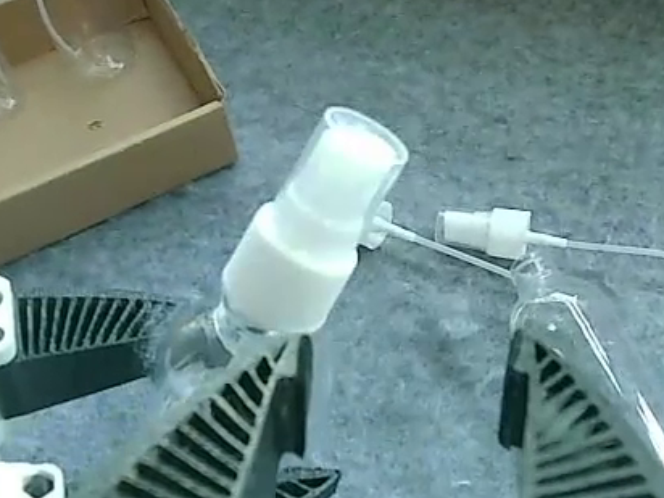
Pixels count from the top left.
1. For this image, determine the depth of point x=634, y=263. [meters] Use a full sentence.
Point x=634, y=263 appears at a camera distance of 0.32 m.
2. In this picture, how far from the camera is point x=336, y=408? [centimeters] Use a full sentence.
The depth of point x=336, y=408 is 30 cm.
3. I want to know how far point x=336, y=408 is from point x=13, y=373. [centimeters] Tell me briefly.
Straight-line distance, point x=336, y=408 to point x=13, y=373: 16 cm.
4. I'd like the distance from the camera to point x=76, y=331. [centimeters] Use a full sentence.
Point x=76, y=331 lies at roughly 18 cm from the camera.
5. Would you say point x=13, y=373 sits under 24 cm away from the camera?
Yes.
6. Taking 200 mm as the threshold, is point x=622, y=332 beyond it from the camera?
Yes.
